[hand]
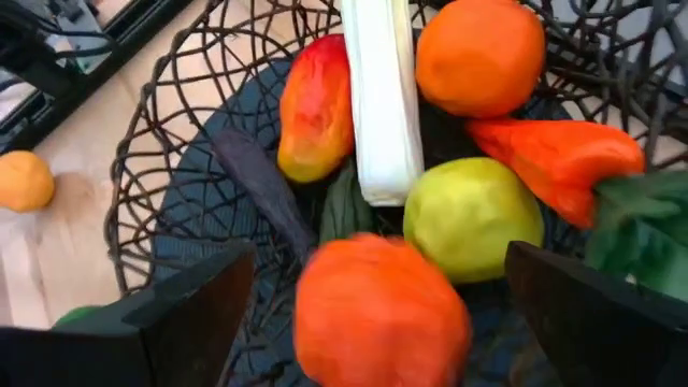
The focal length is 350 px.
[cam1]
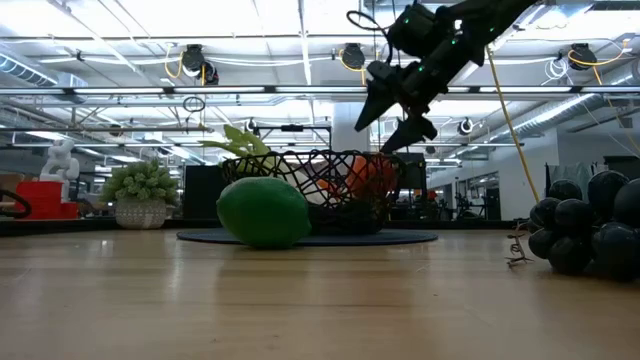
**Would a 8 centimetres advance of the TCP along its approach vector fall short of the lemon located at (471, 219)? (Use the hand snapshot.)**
no

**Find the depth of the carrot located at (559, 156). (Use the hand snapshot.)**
14.2 centimetres.

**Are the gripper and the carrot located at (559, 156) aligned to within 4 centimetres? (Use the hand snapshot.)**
no

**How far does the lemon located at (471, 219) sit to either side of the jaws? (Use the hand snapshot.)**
Maybe 5.0 centimetres right.

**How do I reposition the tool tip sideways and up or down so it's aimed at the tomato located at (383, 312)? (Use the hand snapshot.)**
Approximately 0.4 centimetres right and 3.5 centimetres down.

